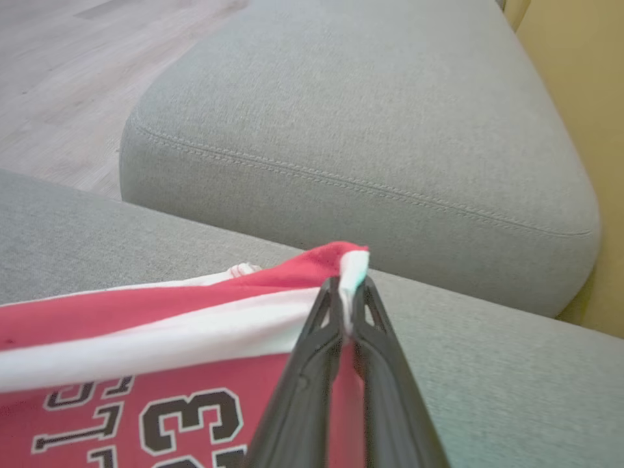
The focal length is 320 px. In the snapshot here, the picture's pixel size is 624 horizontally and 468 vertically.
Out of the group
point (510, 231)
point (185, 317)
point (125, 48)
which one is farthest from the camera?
point (125, 48)

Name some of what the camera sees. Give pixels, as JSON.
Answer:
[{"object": "shorts", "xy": [123, 351]}]

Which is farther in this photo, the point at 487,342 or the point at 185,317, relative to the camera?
the point at 487,342

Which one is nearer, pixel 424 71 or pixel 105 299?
pixel 105 299

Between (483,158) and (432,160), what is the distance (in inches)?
2.32

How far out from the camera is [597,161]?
401 mm

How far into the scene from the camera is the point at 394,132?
1.096 ft

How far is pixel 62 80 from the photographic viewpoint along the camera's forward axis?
1035 mm

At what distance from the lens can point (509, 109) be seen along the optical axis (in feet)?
1.303

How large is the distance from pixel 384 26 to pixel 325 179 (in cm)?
33.8

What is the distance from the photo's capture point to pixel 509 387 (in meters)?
0.152

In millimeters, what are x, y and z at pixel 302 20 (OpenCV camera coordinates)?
(-13, -311, 492)

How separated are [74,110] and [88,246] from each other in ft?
3.201

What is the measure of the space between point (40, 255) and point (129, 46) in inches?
51.87

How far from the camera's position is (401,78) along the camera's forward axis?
39.3 centimetres

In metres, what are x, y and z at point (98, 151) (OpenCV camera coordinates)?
(-0.526, -0.203, 0.854)

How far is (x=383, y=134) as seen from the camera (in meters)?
0.333

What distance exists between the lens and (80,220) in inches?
8.44
